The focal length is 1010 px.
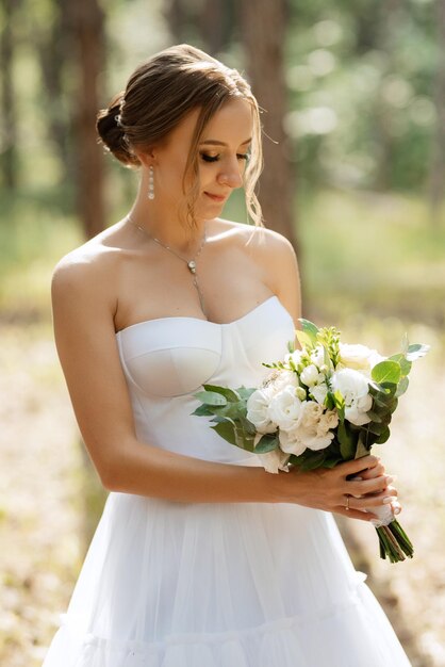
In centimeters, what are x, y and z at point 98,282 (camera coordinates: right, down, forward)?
(-33, -13, 269)

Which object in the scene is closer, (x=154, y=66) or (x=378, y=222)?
(x=154, y=66)

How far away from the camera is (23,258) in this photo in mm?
18203

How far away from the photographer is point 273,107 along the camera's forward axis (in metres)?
8.67

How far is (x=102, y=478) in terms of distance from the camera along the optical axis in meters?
2.64

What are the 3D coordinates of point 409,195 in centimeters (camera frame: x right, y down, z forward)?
(512, -378, 2772)

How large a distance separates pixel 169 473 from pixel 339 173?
24.4m

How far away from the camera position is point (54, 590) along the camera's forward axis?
18.0 ft

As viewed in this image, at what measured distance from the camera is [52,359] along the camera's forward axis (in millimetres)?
11391

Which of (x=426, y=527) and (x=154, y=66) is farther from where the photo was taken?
(x=426, y=527)

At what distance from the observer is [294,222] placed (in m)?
9.04

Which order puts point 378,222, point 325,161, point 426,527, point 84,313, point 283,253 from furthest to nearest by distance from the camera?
point 325,161
point 378,222
point 426,527
point 283,253
point 84,313

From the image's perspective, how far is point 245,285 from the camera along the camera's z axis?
2986 mm

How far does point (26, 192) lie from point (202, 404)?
25.2 m

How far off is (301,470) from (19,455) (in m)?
5.98

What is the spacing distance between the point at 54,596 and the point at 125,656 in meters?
2.89

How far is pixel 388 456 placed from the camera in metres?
7.56

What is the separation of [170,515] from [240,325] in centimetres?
56

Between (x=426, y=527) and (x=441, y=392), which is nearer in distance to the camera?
(x=426, y=527)

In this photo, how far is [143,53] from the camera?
2672cm

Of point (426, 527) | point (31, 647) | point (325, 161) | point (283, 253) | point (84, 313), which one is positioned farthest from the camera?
point (325, 161)

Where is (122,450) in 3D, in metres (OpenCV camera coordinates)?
(-0.25, 0.30, 2.58)

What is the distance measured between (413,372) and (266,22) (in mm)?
3531
